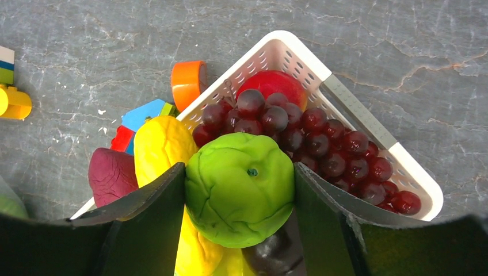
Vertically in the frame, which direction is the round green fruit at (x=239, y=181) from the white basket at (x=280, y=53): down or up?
Down

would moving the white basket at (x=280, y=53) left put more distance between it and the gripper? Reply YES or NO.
NO

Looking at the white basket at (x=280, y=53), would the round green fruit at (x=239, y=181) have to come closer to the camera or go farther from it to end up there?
Farther

